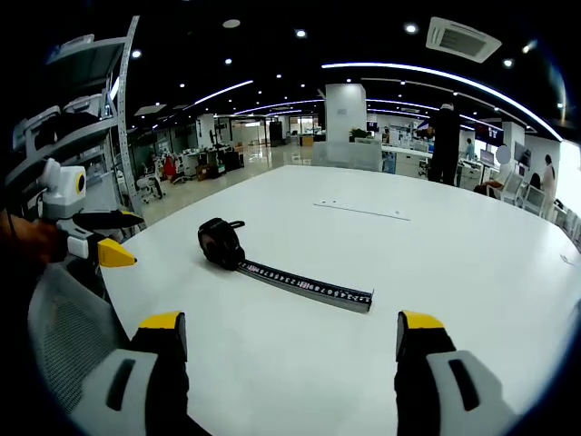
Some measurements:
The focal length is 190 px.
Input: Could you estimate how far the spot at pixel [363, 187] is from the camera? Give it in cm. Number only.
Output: 72
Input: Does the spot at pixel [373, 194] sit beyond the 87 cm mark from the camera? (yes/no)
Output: No
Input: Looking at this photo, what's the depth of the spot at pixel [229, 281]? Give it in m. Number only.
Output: 0.30
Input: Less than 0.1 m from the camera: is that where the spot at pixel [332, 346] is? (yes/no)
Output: No
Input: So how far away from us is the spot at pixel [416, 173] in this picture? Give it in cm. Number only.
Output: 276
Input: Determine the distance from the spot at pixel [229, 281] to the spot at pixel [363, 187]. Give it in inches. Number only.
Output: 24
